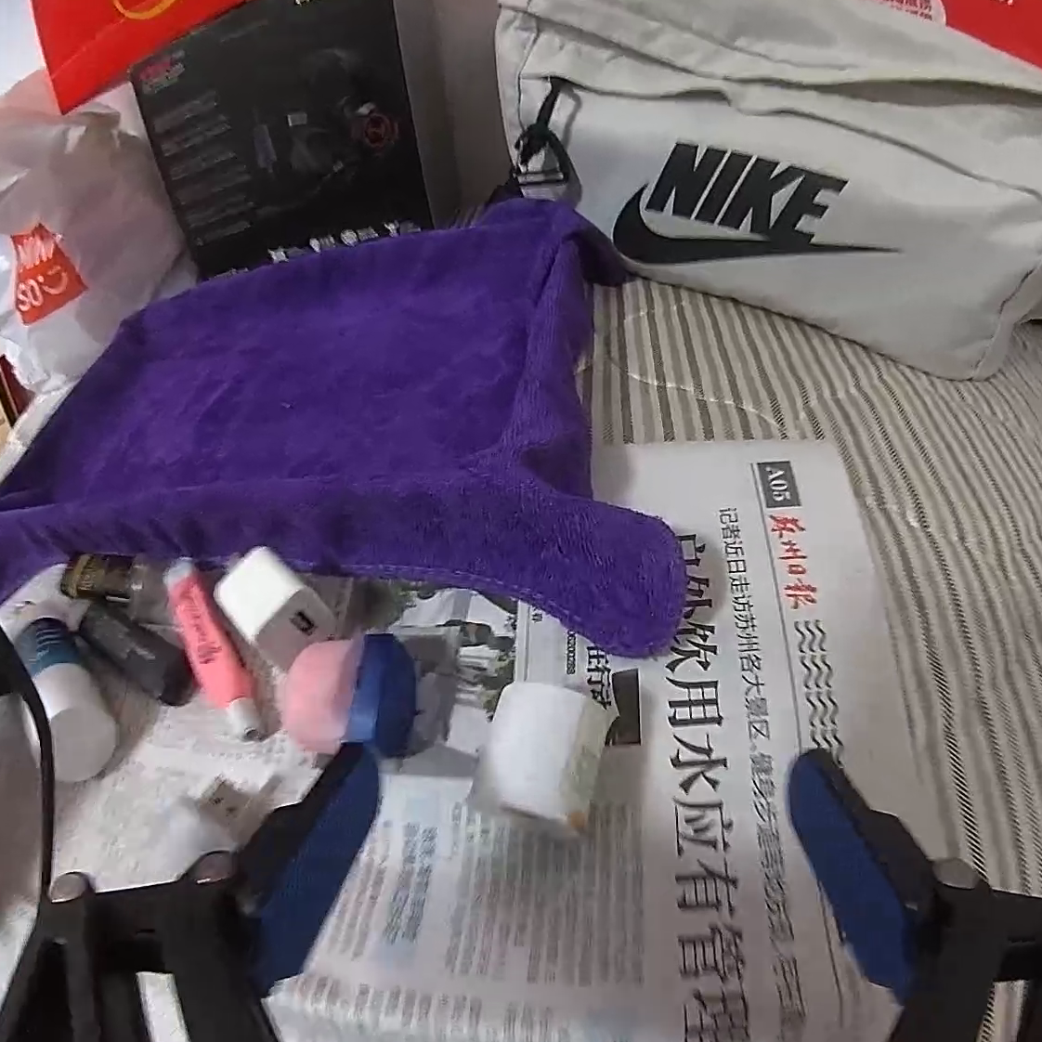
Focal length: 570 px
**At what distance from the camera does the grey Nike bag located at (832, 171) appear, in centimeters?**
Approximately 17.9 cm.

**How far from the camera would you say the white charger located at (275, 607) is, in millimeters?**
152 mm.

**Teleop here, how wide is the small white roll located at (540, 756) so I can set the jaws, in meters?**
I'd estimate 0.029 m.

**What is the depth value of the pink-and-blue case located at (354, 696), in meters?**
Close to 0.143 m.

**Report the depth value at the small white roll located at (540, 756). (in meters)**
Roughly 0.130 m.

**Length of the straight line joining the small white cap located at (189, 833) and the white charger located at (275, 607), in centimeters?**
It comes to 7.2 cm.

